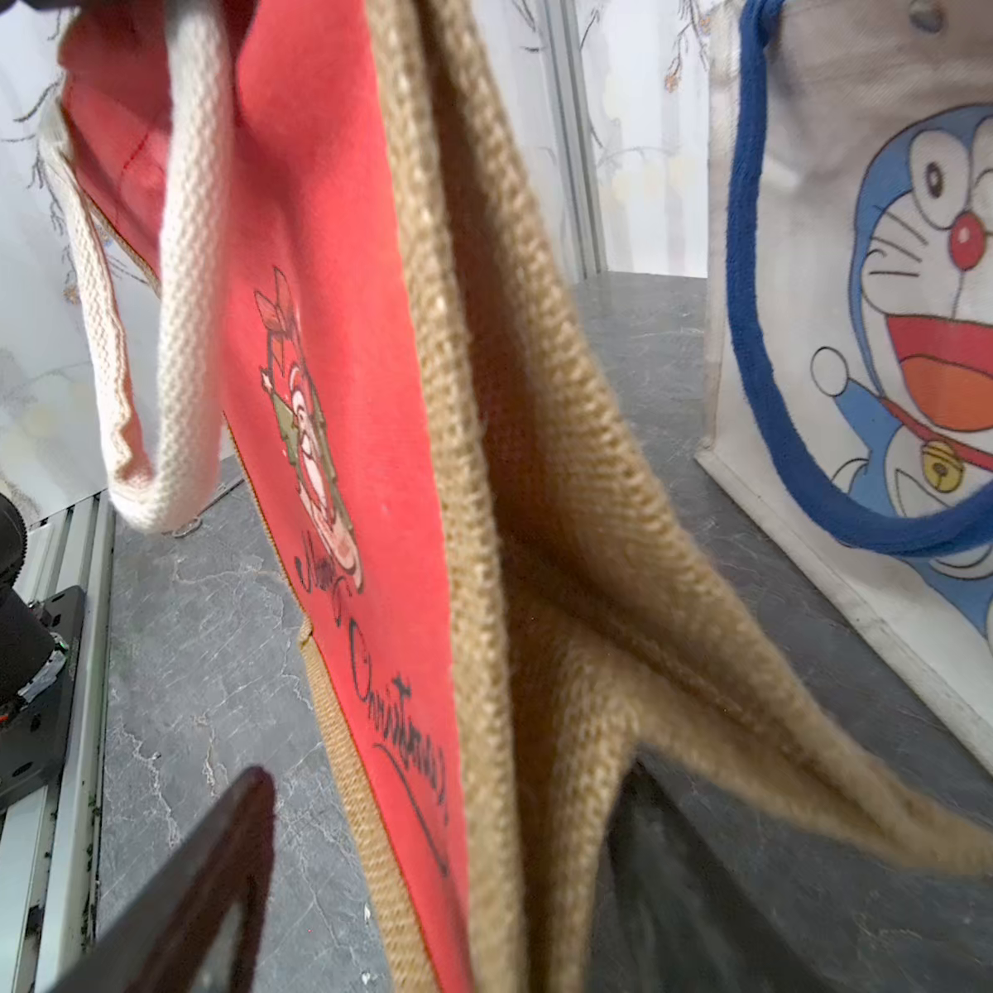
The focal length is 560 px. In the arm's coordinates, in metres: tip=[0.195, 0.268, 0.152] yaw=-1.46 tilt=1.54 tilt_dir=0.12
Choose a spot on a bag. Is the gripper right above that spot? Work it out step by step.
Bag: pixel (961, 167)
Where the gripper would land: below the picture
Offset right in the picture ≈ 0.181 m
Offset up in the picture ≈ 0.138 m
Picture right, in the arm's axes = (cos(yaw), sin(yaw)) = (cos(-1.46), sin(-1.46)) = (0.111, -0.994)
Picture up, in the arm's axes = (-sin(yaw), cos(yaw)) = (0.994, 0.111)
Move = offset right × picture right + offset up × picture up = 0.181 × (0.111, -0.994) + 0.138 × (0.994, 0.111) = (0.157, -0.165) m
New position = tip + move = (0.195, 0.268) + (0.157, -0.165) = (0.352, 0.103) m
Length of the move = √(0.157² + (-0.165)²) = 0.228 m
Lined up (within 0.02 m)? 0.228 ≥ 0.02, so no
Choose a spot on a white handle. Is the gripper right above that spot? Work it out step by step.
White handle: pixel (195, 184)
Where the gripper would land: below the picture
Offset right in the picture ≈ -0.018 m
Offset up in the picture ≈ 0.054 m
Picture right, in the arm's axes = (cos(yaw), sin(yaw)) = (cos(-1.46), sin(-1.46)) = (0.111, -0.994)
Picture up, in the arm's axes = (-sin(yaw), cos(yaw)) = (0.994, 0.111)
Move = offset right × picture right + offset up × picture up = -0.018 × (0.111, -0.994) + 0.054 × (0.994, 0.111) = (0.052, 0.024) m
New position = tip + move = (0.195, 0.268) + (0.052, 0.024) = (0.247, 0.292) m
Length of the move = √(0.052² + 0.024²) = 0.057 m
Lined up (within 0.02 m)? 0.057 ≥ 0.02, so no
